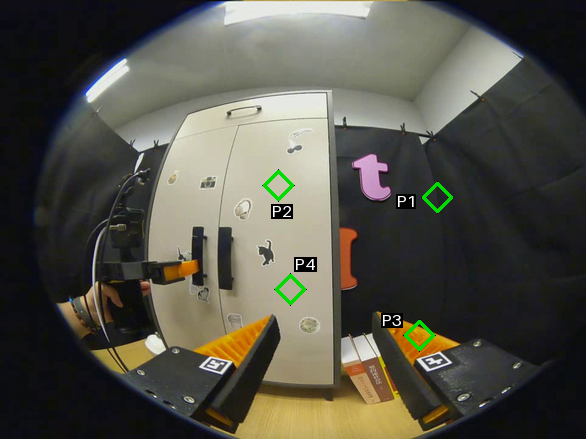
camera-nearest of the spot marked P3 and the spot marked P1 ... the spot marked P3
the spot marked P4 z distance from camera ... 32 cm
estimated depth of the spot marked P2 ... 38 cm
